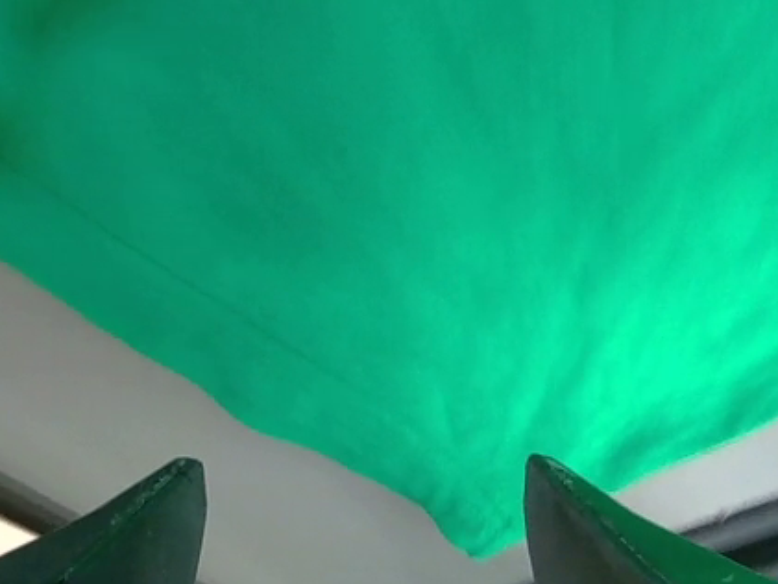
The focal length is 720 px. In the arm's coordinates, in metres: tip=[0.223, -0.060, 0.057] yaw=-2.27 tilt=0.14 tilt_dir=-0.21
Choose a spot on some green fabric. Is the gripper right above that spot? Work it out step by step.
Green fabric: at (461, 206)
Going straight down, the gripper lands at: (375, 331)
Gap right in the picture ≈ 0.018 m
Gap up in the picture ≈ 0.036 m
Picture right, in the arm's axes = (cos(yaw), sin(yaw)) = (cos(-2.27), sin(-2.27)) = (-0.644, -0.765)
Picture up, in the arm's axes = (-sin(yaw), cos(yaw)) = (0.765, -0.644)
Move = gap right * picture right + gap up * picture up = 0.018 * (-0.644, -0.765) + 0.036 * (0.765, -0.644) = (0.016, -0.037) m
New position = tip + move = (0.223, -0.060) + (0.016, -0.037) = (0.239, -0.097) m
Length of the move = sqrt(0.016^2 + (-0.037)^2) = 0.040 m
Lined up (within 0.02 m)? 0.040 >= 0.02, so no
